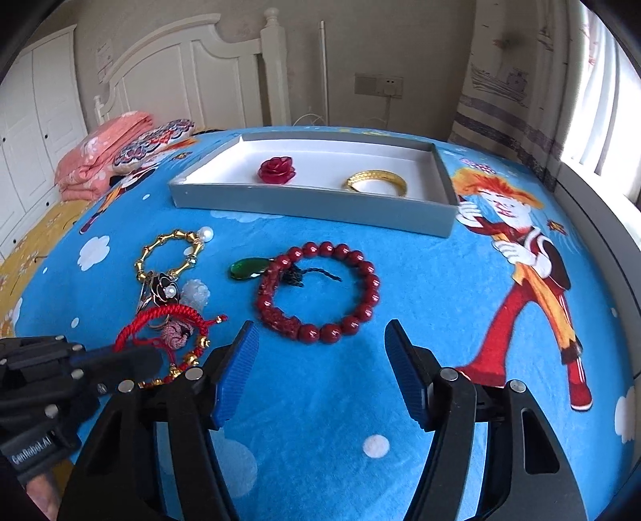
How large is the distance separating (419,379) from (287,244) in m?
0.149

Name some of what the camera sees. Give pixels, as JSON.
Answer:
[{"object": "gold bracelet", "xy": [375, 181]}, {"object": "red bead bracelet", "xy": [320, 287]}]

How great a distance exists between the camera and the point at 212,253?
0.195 meters

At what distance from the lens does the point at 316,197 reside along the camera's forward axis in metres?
0.199

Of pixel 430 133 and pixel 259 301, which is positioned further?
pixel 430 133

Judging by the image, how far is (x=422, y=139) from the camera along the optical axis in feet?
1.277

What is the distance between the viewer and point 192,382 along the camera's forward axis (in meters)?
0.068

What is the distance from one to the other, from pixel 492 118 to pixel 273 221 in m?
0.611

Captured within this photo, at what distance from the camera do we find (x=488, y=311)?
0.471 feet

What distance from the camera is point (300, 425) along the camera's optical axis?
0.346 ft

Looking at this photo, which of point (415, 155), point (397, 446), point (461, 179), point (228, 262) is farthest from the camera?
point (415, 155)

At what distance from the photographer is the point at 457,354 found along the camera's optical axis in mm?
126

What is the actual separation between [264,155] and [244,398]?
0.322m

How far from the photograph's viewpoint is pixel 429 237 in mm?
198

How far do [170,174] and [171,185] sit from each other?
153 millimetres

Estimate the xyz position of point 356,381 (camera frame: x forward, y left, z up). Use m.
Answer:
(0.121, -0.018, -0.062)

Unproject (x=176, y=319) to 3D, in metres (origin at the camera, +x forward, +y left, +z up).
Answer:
(0.137, 0.094, -0.035)

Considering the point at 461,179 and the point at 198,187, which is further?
the point at 461,179
